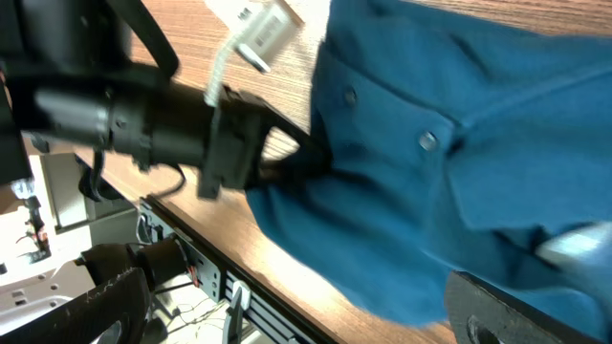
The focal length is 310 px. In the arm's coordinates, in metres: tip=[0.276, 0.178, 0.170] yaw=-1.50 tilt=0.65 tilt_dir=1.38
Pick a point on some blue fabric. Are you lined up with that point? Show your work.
Blue fabric: pixel (415, 213)
Where the gripper would land if lowered straight down: (436, 174)
Offset right in the image ≈ -0.011 m
Offset up in the image ≈ -0.031 m
Image right, in the arm's axes = (cos(yaw), sin(yaw)) = (cos(-1.50), sin(-1.50)) = (0.071, -0.997)
Image up, in the arm's axes = (-sin(yaw), cos(yaw)) = (0.997, 0.071)
Move = offset right × image right + offset up × image up = -0.011 × (0.071, -0.997) + (-0.031) × (0.997, 0.071) = (-0.032, 0.009) m
Goal = tip + move = (0.276, 0.178) + (-0.032, 0.009) = (0.244, 0.187) m
Length of the move = √((-0.032)² + 0.009²) = 0.033 m
Lined up (within 0.02 m)? 0.033 ≥ 0.02, so no
